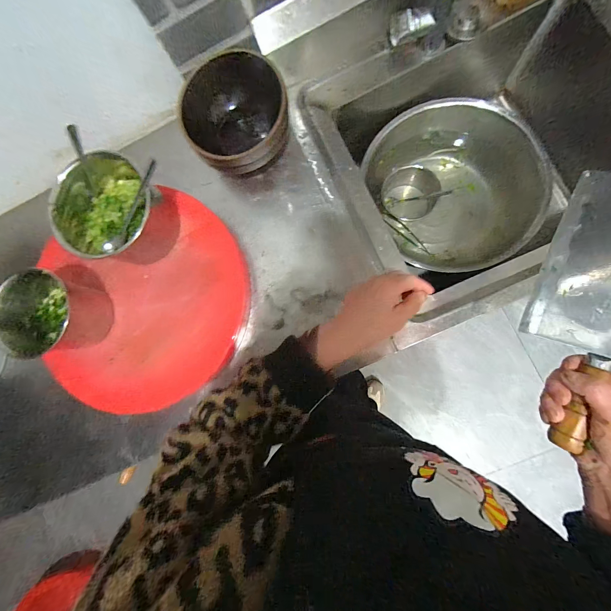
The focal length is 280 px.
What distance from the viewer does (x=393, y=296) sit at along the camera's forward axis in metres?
0.33

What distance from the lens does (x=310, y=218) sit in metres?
0.52

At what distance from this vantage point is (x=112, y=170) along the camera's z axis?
465 mm

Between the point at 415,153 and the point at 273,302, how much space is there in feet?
1.78

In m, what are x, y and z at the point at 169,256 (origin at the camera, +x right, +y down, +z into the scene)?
(-0.243, -0.088, 0.505)

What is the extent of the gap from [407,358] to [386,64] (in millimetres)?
1004

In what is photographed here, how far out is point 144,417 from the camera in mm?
544

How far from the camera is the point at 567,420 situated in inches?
11.58

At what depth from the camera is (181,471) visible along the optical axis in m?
0.25

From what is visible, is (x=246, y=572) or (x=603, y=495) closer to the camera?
(x=246, y=572)

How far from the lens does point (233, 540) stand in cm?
16.7

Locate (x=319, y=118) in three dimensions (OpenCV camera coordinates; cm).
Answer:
(2.8, -36.7, 55.5)

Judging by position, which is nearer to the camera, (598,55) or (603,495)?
(603,495)

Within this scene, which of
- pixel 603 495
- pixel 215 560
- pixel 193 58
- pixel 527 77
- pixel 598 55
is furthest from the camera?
pixel 527 77

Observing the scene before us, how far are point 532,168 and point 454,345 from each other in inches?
28.02

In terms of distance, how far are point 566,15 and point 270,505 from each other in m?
1.00

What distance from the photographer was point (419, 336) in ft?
1.60

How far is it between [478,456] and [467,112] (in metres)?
1.17

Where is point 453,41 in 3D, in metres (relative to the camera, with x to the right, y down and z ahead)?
(0.281, -0.502, 0.539)

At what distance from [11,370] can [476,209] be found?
1131 mm

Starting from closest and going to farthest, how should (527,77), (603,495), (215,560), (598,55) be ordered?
(215,560) < (603,495) < (598,55) < (527,77)

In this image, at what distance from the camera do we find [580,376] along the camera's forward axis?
28.4 centimetres

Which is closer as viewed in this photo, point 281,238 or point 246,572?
point 246,572
